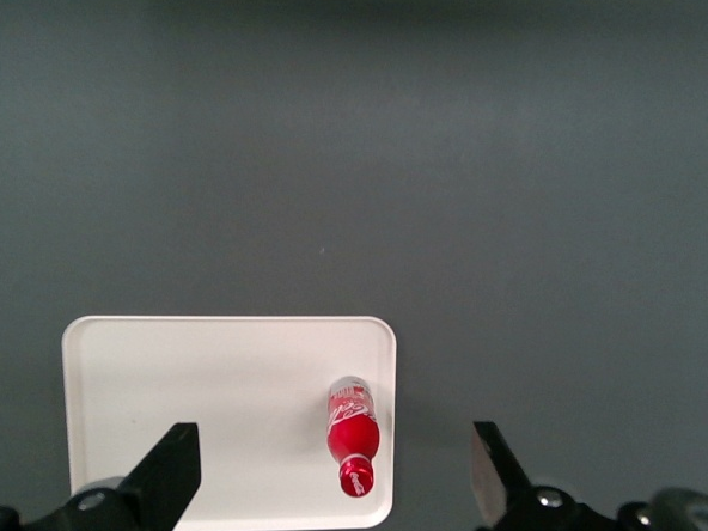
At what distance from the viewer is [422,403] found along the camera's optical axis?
1.822 ft

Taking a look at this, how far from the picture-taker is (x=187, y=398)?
0.538m

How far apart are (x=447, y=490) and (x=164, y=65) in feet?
1.966

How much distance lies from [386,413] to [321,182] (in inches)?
11.19

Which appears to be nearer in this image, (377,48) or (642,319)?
(377,48)

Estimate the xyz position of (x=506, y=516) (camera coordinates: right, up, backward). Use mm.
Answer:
(31, -51, -92)

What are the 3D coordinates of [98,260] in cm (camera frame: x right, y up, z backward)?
(-28.7, 0.6, -51.8)

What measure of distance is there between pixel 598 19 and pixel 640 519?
1.955ft

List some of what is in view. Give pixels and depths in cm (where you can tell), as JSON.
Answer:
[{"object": "tray", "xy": [199, 415]}, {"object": "bottle", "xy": [353, 433], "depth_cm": 43.3}]

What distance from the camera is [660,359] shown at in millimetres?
569

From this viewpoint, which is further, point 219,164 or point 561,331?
point 561,331

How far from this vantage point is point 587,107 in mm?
535

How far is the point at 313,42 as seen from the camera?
0.511m

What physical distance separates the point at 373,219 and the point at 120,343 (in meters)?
0.324

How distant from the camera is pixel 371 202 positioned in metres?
0.530

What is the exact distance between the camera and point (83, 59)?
49.8cm

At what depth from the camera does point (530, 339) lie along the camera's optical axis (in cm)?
55.6
